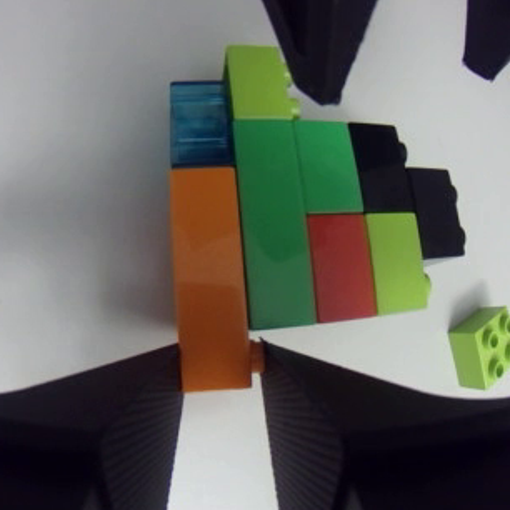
**Question:** Suppose the lime brick @ (255, 70) is to be moved into the small green brick @ (485, 349)'s column of the photo. Is the needed shift toward the right?
**Answer:** yes

**Question:** Turning the picture a quarter turn clockwise, is the lime brick @ (255, 70) then below or above the small green brick @ (485, 349)?
**Answer:** above

**Question:** If your eyes travel up the frame, which of the orange brick @ (204, 210) or the small green brick @ (485, 349) is the final one they meet?
**Answer:** the orange brick

